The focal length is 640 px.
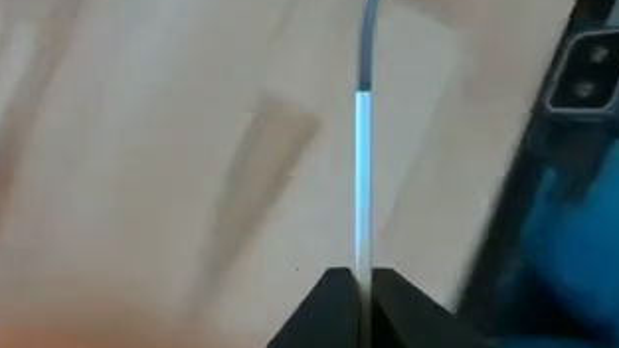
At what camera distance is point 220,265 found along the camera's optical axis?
28.9 centimetres

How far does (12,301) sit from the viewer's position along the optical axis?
10.34 inches

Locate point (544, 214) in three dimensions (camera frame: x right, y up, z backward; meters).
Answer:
(0.120, -0.021, -0.328)

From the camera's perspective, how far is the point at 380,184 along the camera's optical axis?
311 millimetres

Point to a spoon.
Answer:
(362,125)

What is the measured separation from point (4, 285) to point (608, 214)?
0.937 feet

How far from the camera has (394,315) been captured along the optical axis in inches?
3.34

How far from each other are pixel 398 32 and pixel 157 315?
0.173 meters

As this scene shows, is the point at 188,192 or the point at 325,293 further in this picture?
the point at 188,192

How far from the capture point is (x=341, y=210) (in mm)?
305

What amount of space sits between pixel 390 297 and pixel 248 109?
20.7 centimetres

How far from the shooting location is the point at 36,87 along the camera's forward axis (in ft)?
0.857

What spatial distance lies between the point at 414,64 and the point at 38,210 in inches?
7.23

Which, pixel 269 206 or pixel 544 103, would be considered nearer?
pixel 269 206

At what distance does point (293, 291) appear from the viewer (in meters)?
0.301

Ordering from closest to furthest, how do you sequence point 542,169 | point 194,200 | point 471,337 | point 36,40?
point 471,337 < point 36,40 < point 194,200 < point 542,169

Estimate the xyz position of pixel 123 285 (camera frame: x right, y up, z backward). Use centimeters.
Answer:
(-8.1, -4.9, -27.6)

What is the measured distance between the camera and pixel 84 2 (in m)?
0.265
